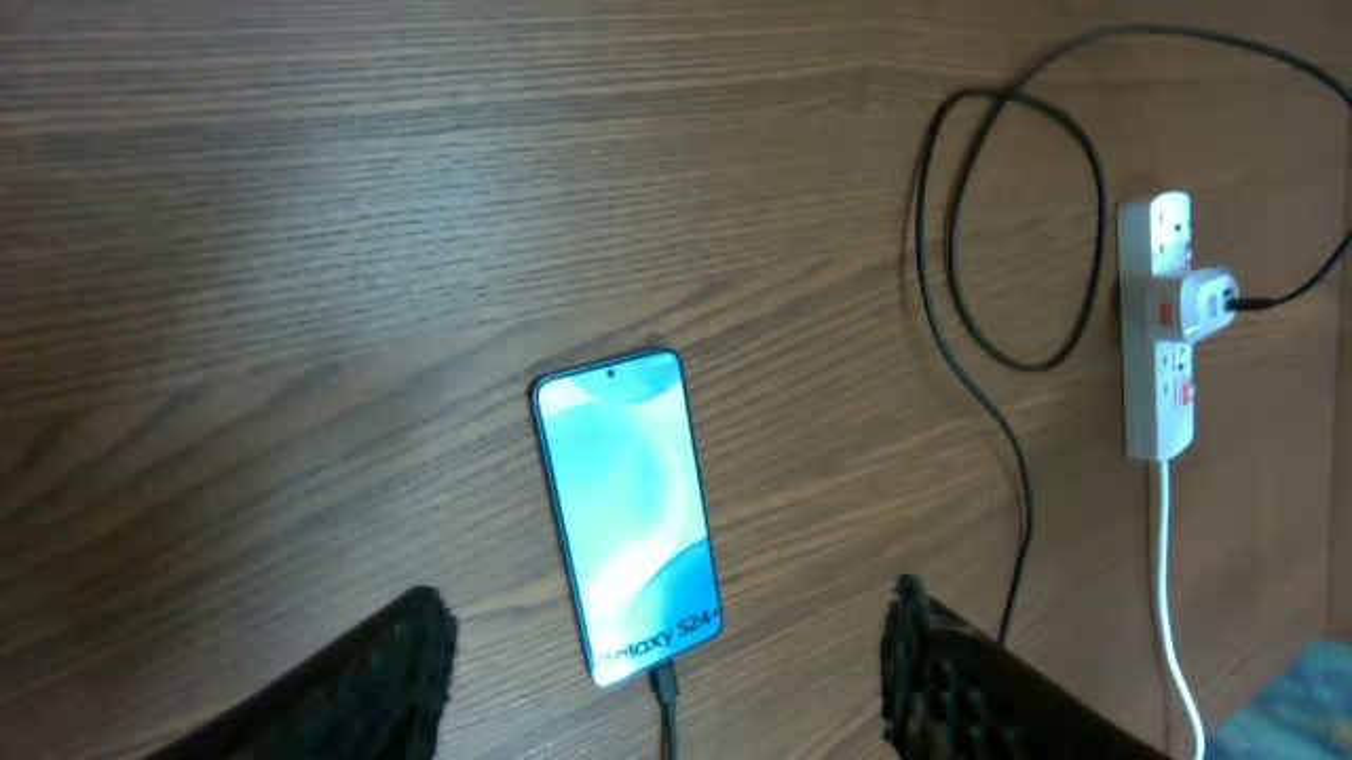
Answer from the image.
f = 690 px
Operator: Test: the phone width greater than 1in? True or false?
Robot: true
